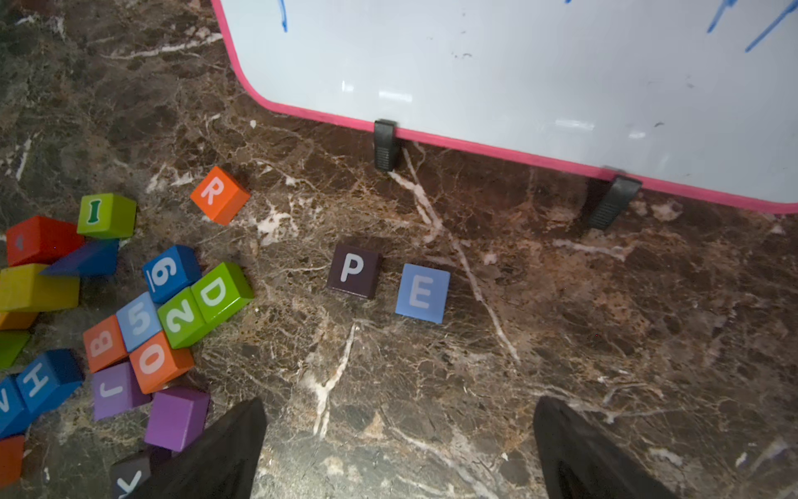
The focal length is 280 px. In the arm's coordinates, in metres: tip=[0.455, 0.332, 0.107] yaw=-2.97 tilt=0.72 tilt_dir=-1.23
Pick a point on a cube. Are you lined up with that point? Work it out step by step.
Cube: pixel (106, 219)
Going straight down, the gripper lands at: (416, 375)
Offset right in the image ≈ -0.234 m
Offset up in the image ≈ 0.100 m
Image right, in the arm's axes = (cos(yaw), sin(yaw)) = (cos(-2.97), sin(-2.97)) = (-0.985, -0.171)
Image up, in the arm's axes = (-sin(yaw), cos(yaw)) = (0.171, -0.985)
Move = offset right * image right + offset up * image up = -0.234 * (-0.985, -0.171) + 0.100 * (0.171, -0.985) = (0.248, -0.058) m
New position = tip + move = (0.455, 0.332) + (0.248, -0.058) = (0.703, 0.274) m
Length of the move = sqrt(0.248^2 + (-0.058)^2) = 0.255 m
Lined up (within 0.02 m)? 0.255 >= 0.02, so no
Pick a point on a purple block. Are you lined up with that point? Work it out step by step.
Purple block: pixel (176, 425)
Going straight down, the gripper lands at: (416, 375)
Offset right in the image ≈ -0.157 m
Offset up in the image ≈ -0.032 m
Image right, in the arm's axes = (cos(yaw), sin(yaw)) = (cos(-2.97), sin(-2.97)) = (-0.985, -0.171)
Image up, in the arm's axes = (-sin(yaw), cos(yaw)) = (0.171, -0.985)
Move = offset right * image right + offset up * image up = -0.157 * (-0.985, -0.171) + (-0.032) * (0.171, -0.985) = (0.149, 0.058) m
New position = tip + move = (0.455, 0.332) + (0.149, 0.058) = (0.604, 0.390) m
Length of the move = sqrt(0.149^2 + 0.058^2) = 0.160 m
Lined up (within 0.02 m)? 0.160 >= 0.02, so no
